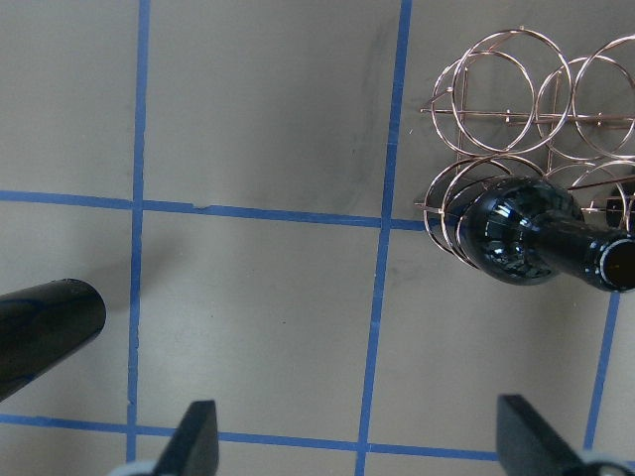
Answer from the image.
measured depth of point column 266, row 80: 0.434 m
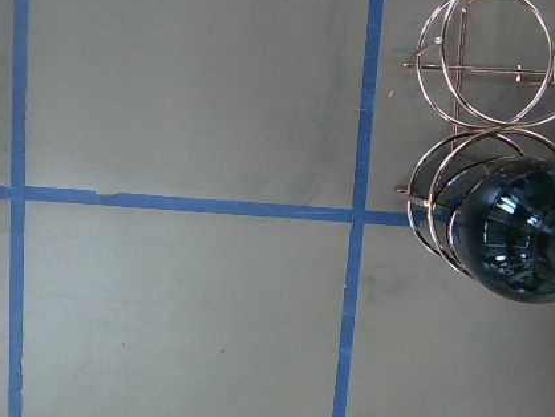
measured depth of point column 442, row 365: 0.460 m
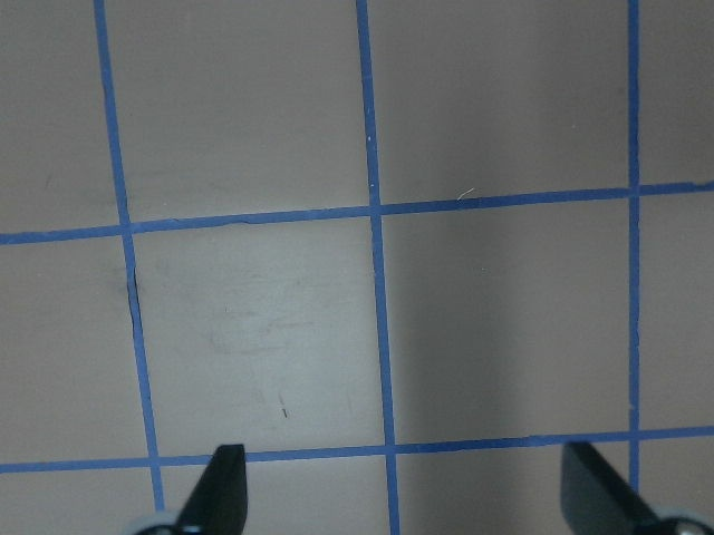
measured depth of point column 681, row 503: 0.514 m
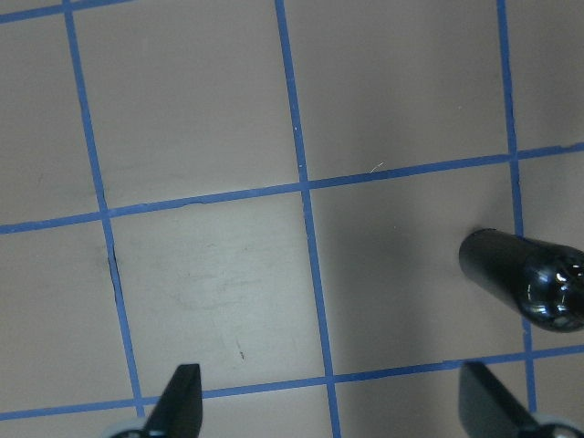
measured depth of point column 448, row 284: 0.500 m
